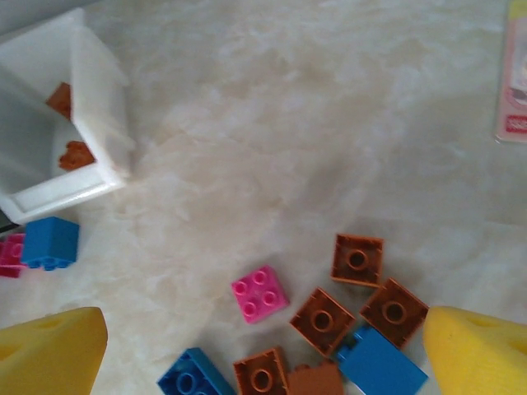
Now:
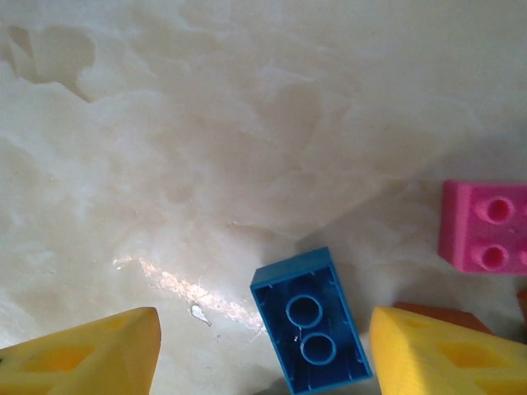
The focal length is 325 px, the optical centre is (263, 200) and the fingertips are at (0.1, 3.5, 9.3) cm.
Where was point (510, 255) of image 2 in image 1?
[257, 306]
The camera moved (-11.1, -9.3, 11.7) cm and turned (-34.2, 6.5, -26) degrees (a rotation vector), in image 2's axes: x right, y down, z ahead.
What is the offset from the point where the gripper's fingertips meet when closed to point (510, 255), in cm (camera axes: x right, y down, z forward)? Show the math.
In image 1: (257, 306)
Lens distortion: small
With the camera's turn undone = (257, 306) rotated by (34.2, -6.5, 26) degrees = (219, 90)
Parallax in x = 219 - 510 = -291 px
Pixels from centre = 219 - 263 = -44 px
Depth = (focal length * move right - pixels from centre * move ahead) / parallax = (325 * (-11.1) - (-44) * 11.7) / (-291) = (-3607.5 - (-514.8)) / (-291) = -3092.7 / (-291) = 10.6 cm
Right of the camera = (x - centre x) * depth / focal length = (510 - 263) * 10.6 / 325 = 8.1 cm
Down from the camera = (y - centre y) * depth / focal length = (255 - 200) * 10.6 / 325 = 1.8 cm
From the fingertips = (right, down, depth) - fingertips = (8.1, 1.8, 10.6) - (0.1, 3.5, 9.3) = (8.0, -1.7, 1.3) cm
Between the fingers? no
